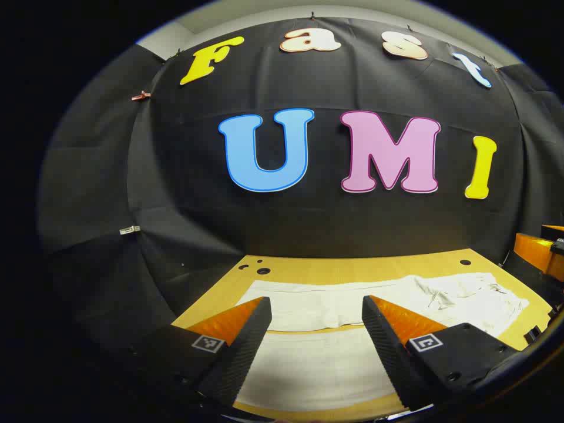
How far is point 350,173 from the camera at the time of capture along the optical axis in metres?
0.500

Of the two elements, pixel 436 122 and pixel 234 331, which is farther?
pixel 436 122

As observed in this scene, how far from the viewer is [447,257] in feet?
1.513

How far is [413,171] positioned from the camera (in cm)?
44.5

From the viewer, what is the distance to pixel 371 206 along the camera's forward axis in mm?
523

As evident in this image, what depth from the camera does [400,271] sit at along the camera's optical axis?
470mm

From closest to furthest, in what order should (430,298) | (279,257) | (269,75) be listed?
(430,298), (269,75), (279,257)

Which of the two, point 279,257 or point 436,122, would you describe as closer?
point 436,122

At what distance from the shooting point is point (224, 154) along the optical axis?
559 mm

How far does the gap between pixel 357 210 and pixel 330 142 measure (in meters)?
0.247

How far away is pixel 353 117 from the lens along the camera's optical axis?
1.414ft

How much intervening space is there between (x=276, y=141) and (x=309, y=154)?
0.106 metres

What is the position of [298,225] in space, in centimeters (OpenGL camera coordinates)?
(5.3, -5.3, -60.4)

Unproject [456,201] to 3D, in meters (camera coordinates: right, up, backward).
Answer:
(0.582, 0.042, -0.430)

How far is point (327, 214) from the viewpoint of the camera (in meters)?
0.566

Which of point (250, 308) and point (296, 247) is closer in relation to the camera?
point (250, 308)

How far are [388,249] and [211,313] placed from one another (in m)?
0.606

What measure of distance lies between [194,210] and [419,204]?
792 mm

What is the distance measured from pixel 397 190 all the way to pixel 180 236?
81.4 cm

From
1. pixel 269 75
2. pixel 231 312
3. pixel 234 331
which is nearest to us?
pixel 234 331

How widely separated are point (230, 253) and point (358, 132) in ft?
2.143

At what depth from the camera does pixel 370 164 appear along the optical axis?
1.563 feet

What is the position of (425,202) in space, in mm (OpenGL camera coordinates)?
(452, 34, -470)
